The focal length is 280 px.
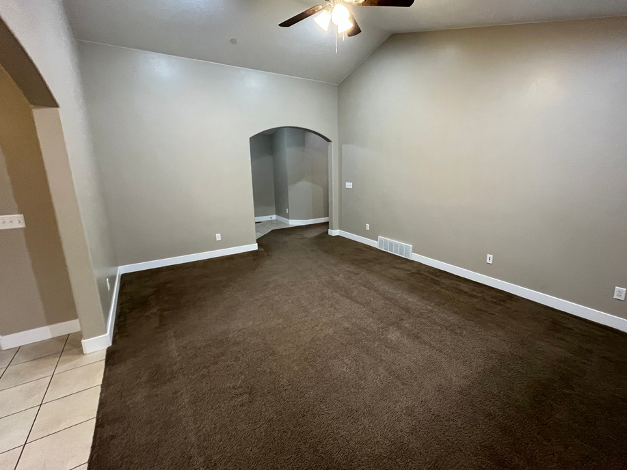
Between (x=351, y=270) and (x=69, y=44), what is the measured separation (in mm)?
4019

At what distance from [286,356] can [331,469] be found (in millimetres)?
946

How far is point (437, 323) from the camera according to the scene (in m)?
2.72

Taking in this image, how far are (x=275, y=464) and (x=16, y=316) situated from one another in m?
2.72

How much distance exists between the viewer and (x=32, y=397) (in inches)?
82.4

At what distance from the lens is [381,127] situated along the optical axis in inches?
178

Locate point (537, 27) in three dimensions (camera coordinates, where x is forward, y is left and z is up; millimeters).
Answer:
(2609, -2264, 2094)

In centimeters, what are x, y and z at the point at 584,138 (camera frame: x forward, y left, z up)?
(247, -258, 92)

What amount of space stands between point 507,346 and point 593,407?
0.64 metres

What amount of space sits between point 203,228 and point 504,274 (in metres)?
4.40

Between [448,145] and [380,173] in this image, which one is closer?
[448,145]

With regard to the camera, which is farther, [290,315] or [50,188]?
[290,315]

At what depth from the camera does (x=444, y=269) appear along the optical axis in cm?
396

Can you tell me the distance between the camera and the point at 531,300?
3.08 m

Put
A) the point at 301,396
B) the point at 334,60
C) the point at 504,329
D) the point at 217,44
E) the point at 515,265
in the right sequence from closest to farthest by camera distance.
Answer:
the point at 301,396, the point at 504,329, the point at 515,265, the point at 217,44, the point at 334,60

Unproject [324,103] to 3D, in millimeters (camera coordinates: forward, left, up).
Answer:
(5266, -228, 2554)

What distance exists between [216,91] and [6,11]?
125 inches

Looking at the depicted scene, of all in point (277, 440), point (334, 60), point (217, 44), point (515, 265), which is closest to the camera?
point (277, 440)

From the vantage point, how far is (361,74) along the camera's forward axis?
15.5 feet

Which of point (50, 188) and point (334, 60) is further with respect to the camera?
point (334, 60)

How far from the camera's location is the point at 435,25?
10.8ft

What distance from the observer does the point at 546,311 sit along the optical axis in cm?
285

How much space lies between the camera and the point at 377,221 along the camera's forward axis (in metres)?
4.97
